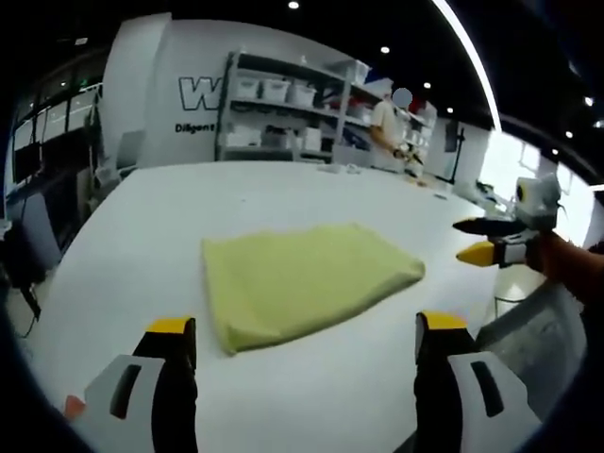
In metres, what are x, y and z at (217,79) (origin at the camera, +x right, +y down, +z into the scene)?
(-1.134, -1.866, 1.860)

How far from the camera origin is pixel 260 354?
177 millimetres

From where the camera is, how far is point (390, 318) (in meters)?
0.243

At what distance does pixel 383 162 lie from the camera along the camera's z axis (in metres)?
1.656

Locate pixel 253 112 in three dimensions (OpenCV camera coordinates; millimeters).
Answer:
(-724, -1543, 2348)

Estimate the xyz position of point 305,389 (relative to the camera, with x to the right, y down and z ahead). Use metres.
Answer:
(-0.001, 0.157, 0.148)

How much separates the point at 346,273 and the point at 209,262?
21.7 centimetres

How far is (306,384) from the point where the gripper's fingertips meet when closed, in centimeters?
10.8

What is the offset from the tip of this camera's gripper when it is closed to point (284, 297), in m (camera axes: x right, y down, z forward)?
(-0.026, 0.042, 0.125)

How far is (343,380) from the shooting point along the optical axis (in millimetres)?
159

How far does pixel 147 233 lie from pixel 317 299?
0.354 m

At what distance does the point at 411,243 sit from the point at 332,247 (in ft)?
0.741

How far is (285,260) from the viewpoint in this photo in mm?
319

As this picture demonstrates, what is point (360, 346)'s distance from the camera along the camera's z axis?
0.657 feet

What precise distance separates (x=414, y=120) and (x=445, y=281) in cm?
443.3

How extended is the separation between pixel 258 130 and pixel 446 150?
7.608 feet

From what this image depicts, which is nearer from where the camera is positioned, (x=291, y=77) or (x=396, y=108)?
(x=396, y=108)

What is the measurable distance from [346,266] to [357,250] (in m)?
0.062

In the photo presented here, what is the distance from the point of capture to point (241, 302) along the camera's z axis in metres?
0.226

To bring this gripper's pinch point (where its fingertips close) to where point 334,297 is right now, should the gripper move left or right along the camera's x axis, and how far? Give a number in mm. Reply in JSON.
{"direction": "right", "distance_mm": 41}

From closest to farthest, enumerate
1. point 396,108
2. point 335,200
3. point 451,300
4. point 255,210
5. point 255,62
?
point 451,300 < point 255,210 < point 335,200 < point 396,108 < point 255,62

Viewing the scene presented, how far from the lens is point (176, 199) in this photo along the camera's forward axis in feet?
1.566

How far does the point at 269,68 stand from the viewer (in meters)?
1.934

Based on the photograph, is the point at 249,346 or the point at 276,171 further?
the point at 276,171

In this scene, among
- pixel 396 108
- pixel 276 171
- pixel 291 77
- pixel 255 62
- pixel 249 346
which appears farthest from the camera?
pixel 291 77

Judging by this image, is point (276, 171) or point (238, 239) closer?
point (238, 239)

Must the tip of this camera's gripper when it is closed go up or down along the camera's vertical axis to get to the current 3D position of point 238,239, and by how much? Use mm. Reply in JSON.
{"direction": "up", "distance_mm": 27}
